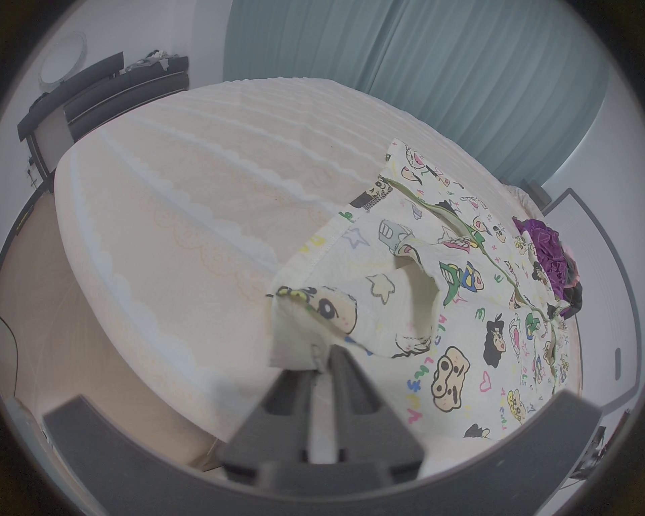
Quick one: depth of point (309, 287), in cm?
9.9 cm

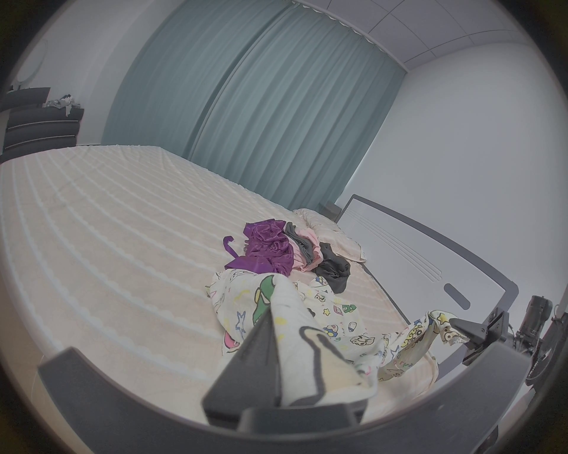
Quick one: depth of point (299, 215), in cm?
139.6 cm

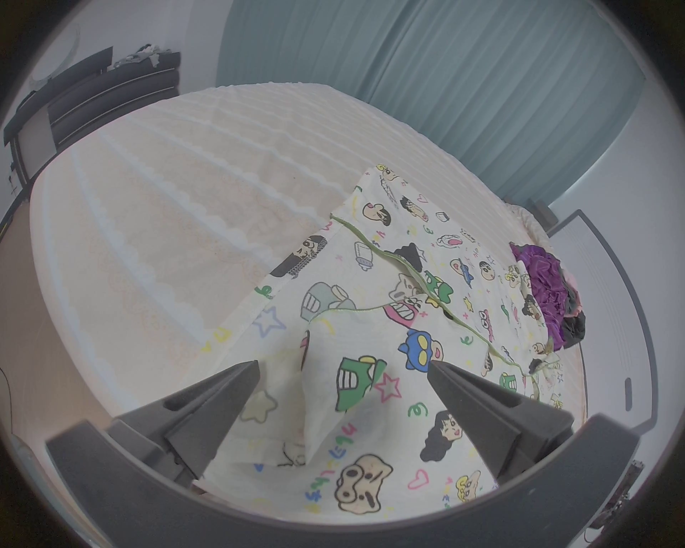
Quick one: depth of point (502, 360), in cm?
19.7 cm

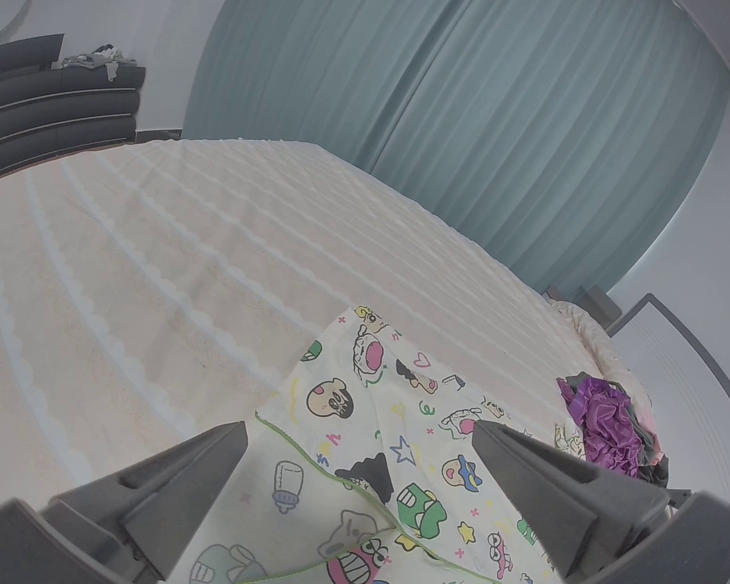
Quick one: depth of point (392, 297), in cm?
38.9 cm

